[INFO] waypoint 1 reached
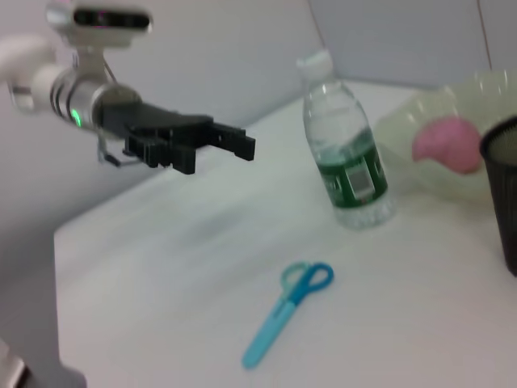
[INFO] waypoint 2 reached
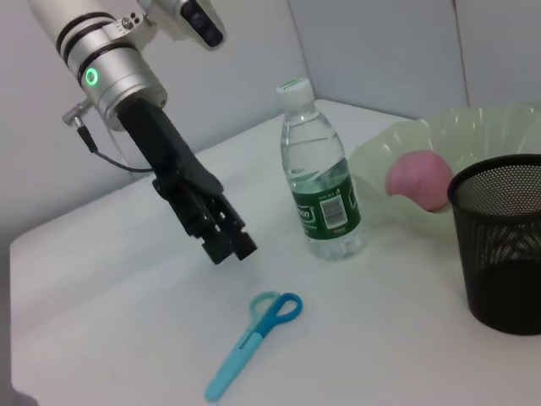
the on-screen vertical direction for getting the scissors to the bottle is up
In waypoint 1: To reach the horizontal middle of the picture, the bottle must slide left.
